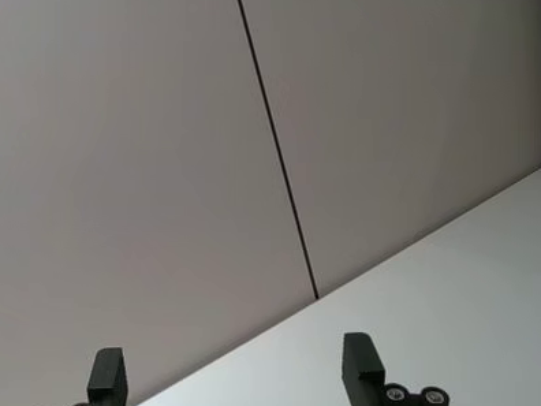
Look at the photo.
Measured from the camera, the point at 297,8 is 550 mm away.
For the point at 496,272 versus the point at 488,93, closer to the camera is the point at 496,272.
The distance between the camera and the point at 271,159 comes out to 567 mm.
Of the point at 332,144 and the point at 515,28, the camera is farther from the point at 515,28.
